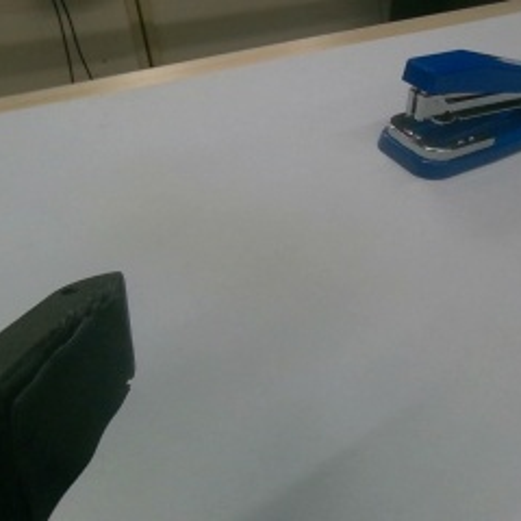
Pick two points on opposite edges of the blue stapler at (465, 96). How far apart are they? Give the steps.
Actual size: about 6.6 cm
Endpoints: (451, 54), (489, 162)
Apparent size = sqrt((489 - 451)^2 + (162 - 54)^2) = 114 px
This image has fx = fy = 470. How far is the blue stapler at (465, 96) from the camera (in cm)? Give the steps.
Depth = focal length * actual size / apparent size = 470 * 6.6 / 114 = 27.2 cm
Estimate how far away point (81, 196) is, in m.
0.266
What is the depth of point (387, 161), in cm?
28.9
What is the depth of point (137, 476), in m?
0.149
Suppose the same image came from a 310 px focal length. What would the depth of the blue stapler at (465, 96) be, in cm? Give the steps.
Depth = focal length * actual size / apparent size = 310 * 6.6 / 114 = 17.9 cm
